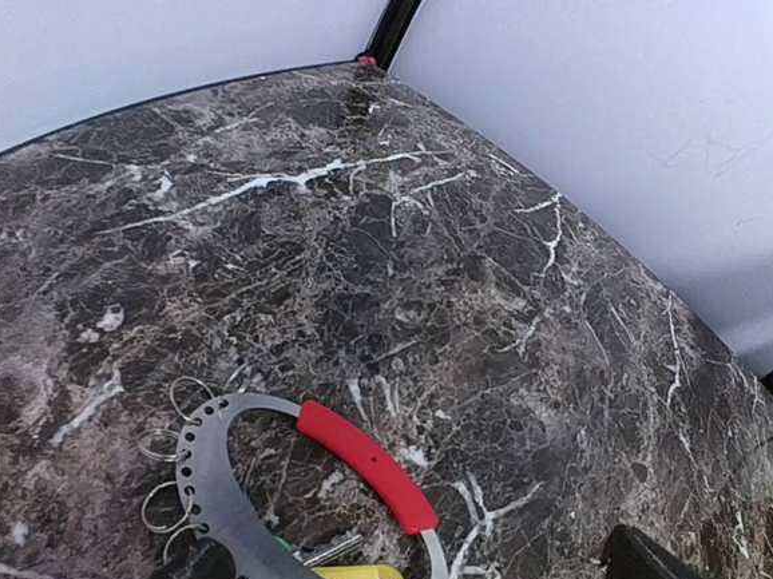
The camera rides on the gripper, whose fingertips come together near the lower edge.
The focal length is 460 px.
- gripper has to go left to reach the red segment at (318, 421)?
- yes
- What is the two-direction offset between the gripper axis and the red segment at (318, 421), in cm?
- 4.4 cm to the left and 3.6 cm down
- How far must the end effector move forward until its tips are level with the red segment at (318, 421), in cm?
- 10.4 cm
